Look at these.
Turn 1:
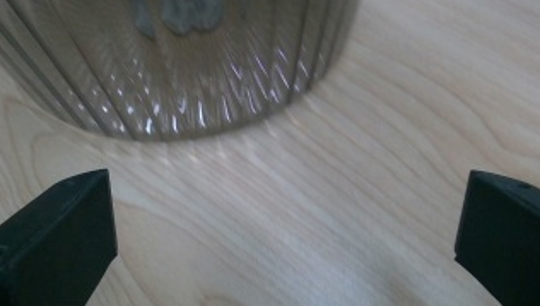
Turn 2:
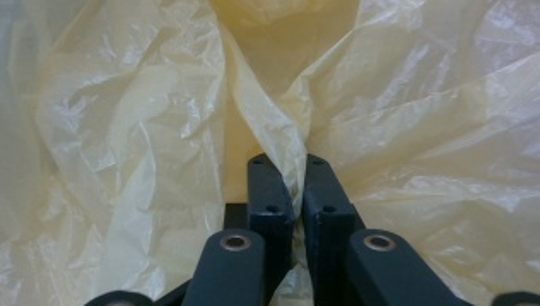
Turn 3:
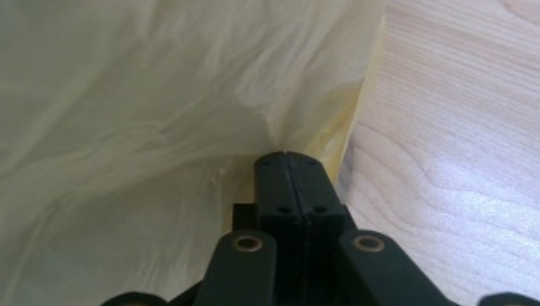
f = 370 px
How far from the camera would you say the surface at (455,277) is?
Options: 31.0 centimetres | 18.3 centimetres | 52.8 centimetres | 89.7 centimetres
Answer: 18.3 centimetres
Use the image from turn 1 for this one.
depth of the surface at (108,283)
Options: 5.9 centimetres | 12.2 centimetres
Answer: 12.2 centimetres
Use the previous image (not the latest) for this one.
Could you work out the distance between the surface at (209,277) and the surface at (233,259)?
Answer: 0.7 centimetres.
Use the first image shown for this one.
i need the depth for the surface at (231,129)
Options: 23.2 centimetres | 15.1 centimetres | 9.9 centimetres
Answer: 15.1 centimetres
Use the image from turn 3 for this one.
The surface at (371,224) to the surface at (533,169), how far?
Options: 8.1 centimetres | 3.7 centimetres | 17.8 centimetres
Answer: 8.1 centimetres
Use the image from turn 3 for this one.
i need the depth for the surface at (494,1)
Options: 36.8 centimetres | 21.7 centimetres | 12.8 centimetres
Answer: 21.7 centimetres
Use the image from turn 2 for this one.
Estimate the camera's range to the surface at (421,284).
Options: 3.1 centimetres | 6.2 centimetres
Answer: 6.2 centimetres
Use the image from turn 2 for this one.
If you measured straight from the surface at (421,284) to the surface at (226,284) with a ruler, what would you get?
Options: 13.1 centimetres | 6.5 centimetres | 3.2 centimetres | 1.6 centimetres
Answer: 3.2 centimetres
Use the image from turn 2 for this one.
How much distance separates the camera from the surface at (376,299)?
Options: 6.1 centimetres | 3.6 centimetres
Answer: 6.1 centimetres
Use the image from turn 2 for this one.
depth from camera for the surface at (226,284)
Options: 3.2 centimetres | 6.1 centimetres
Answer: 6.1 centimetres
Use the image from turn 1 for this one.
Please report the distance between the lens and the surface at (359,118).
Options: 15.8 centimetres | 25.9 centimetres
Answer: 15.8 centimetres
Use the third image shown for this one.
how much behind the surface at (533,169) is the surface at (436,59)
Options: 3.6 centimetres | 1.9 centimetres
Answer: 3.6 centimetres
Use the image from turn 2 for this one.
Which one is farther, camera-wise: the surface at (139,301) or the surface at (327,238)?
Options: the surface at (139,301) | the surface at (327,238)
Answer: the surface at (327,238)
